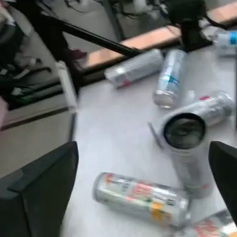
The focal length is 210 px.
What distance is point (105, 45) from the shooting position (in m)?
0.576

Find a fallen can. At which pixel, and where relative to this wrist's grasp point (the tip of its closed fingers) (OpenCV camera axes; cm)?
[142,193], offset (2.3, 9.8, 22.0)

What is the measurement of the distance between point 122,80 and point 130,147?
0.649 feet

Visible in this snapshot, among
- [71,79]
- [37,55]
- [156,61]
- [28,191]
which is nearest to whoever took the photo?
[28,191]

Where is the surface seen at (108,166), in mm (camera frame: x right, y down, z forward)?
(-22, 103, 461)

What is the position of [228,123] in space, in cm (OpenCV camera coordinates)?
(21.9, 1.1, 42.0)

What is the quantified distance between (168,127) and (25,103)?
58.6 centimetres

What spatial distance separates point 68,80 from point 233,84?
0.426 meters

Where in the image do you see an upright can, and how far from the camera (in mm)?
(188, 148), 244 mm

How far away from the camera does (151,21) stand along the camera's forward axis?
2.222 metres

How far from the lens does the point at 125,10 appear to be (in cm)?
242.3

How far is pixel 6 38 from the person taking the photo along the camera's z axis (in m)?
2.357

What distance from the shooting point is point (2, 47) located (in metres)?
2.371

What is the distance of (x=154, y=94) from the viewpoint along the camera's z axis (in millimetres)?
473

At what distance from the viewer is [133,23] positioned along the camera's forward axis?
2.325 metres

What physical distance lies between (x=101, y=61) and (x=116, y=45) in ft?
0.436

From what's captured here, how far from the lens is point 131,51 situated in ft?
1.956

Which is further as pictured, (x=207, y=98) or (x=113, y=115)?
(x=113, y=115)

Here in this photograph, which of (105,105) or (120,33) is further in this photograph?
(120,33)
